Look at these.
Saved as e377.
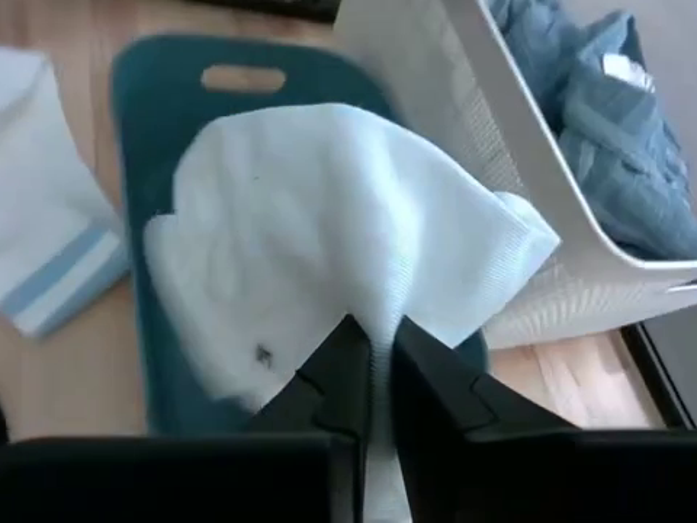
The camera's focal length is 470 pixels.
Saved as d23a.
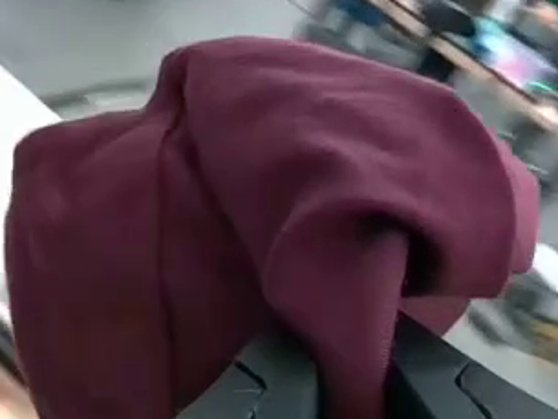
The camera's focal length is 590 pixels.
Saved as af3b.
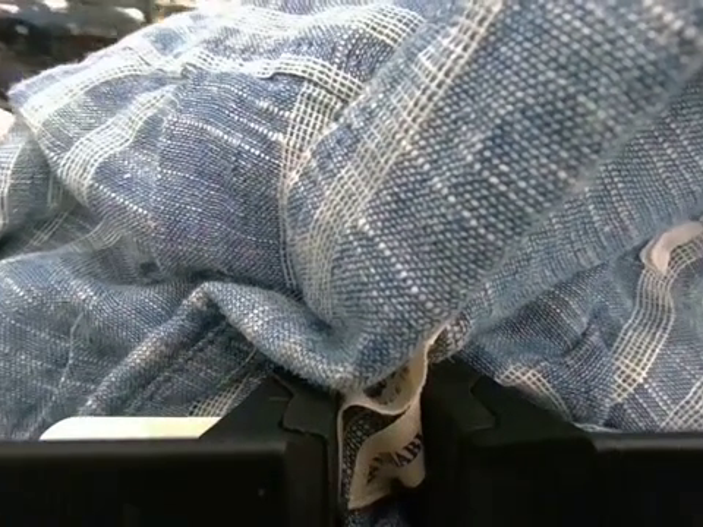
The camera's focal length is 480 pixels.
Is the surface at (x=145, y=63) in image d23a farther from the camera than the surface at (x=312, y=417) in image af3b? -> yes
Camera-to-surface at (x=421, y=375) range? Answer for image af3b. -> 75 mm
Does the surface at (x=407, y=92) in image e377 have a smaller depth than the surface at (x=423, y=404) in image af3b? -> no
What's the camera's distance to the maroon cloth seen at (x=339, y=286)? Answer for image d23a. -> 86 mm
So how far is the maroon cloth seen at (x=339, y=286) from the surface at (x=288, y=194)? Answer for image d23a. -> 19 mm
